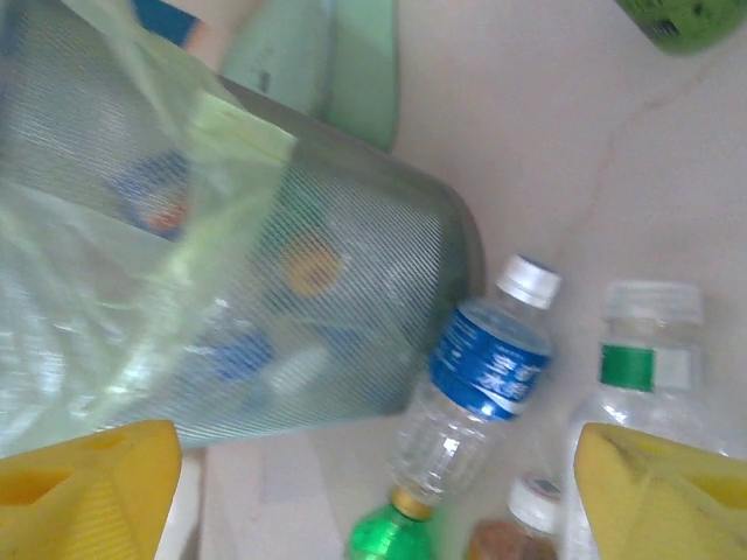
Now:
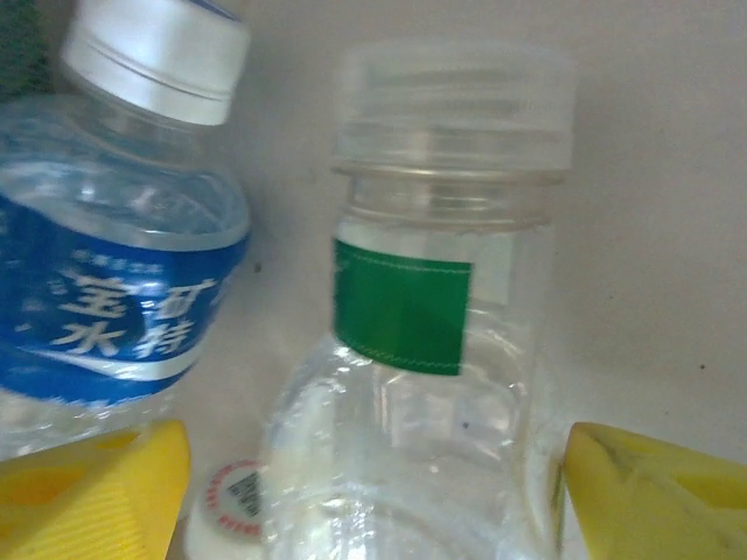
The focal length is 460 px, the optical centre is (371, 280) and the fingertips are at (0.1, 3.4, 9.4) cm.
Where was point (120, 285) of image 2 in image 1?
[508, 361]
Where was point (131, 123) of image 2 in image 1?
[516, 306]
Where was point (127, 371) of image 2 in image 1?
[500, 402]
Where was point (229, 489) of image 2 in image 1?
[533, 480]
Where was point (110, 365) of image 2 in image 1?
[495, 396]
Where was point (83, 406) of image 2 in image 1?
[479, 414]
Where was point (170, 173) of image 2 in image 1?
[527, 324]
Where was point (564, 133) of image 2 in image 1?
[697, 310]
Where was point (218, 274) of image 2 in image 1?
[541, 367]
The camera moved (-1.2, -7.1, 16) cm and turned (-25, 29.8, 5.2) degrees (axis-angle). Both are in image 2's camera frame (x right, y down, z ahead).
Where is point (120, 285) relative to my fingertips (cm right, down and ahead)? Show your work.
In image 1: (508, 361)
Lens distortion: small
With the camera's turn undone = (508, 361) rotated by (25, -29.8, -5.2) degrees = (257, 151)
Disparity in x = 257 − 120 = 137 px
Pixels from centre = 257 − 371 = -114 px
Depth = (focal length × move right − pixels from centre × move ahead) / disparity = (460 × (-1.2) − (-114) × 16) / 137 = (-552 − (-1824)) / 137 = 1272 / 137 = 9.3 cm
Right of the camera = (x − centre x) × depth / focal length = (120 − 371) × 9.3 / 460 = -5.1 cm
Down from the camera = (y − centre y) × depth / focal length = (285 − 280) × 9.3 / 460 = 0.1 cm
From the fingertips = (right, down, depth) − fingertips = (-5.1, 0.1, 9.3) − (0.1, 3.4, 9.4) = (-5.2, -3.3, -0.1) cm
Would closing now pinch that exact spot? no
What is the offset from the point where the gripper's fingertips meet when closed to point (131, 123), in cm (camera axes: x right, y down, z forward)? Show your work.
In image 1: (516, 306)
Lens distortion: small
With the camera's turn undone = (516, 306) rotated by (25, -29.8, -5.2) degrees = (260, 91)
Disparity in x = 260 − 131 = 129 px
Pixels from centre = 260 − 371 = -111 px
Depth = (focal length × move right − pixels from centre × move ahead) / disparity = (460 × (-1.2) − (-111) × 16) / 129 = (-552 − (-1776)) / 129 = 1224 / 129 = 9.5 cm
Right of the camera = (x − centre x) × depth / focal length = (131 − 371) × 9.5 / 460 = -5.0 cm
Down from the camera = (y − centre y) × depth / focal length = (123 − 280) × 9.5 / 460 = -3.2 cm
From the fingertips = (right, down, depth) − fingertips = (-5.0, -3.2, 9.5) − (0.1, 3.4, 9.4) = (-5.1, -6.6, 0.1) cm
Would closing now pinch that exact spot? no
